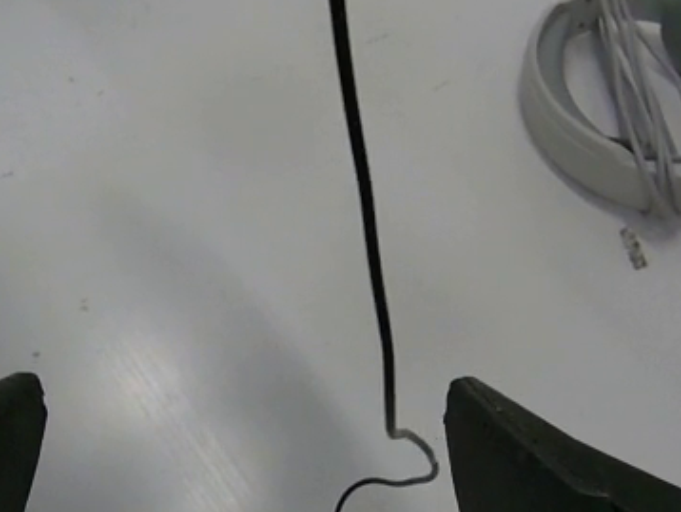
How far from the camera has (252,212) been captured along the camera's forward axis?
1.554ft

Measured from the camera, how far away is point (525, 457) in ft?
0.34

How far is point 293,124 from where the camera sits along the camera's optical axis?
518 millimetres

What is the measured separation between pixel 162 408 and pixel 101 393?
0.04 metres

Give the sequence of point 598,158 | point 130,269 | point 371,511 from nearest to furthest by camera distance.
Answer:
point 371,511
point 130,269
point 598,158

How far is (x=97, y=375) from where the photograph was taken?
1.322 ft

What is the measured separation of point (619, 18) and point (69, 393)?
0.43 m

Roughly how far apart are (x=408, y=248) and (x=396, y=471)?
14.1 centimetres

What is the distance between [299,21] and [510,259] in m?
0.25

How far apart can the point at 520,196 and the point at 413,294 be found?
10.6 centimetres

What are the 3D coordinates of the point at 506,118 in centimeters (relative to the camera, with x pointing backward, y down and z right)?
(-53.6, -9.4, 11.4)

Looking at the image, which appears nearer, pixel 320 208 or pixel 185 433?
pixel 185 433

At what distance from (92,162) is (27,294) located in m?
0.10

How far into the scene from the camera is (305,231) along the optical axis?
0.47 metres

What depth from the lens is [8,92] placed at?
1.694 ft

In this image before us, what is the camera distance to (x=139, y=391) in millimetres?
400

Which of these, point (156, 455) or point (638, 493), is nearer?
point (638, 493)

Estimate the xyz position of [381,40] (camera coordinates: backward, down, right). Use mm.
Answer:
(-571, -160, 29)

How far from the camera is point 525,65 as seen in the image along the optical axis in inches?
20.68

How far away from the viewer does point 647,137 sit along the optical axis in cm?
49.6

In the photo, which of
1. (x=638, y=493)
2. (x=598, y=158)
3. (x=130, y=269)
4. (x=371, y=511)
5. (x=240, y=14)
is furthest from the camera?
(x=240, y=14)

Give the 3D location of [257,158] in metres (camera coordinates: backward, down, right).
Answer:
(-0.499, -0.064, -0.056)

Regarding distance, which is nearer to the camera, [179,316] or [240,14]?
[179,316]
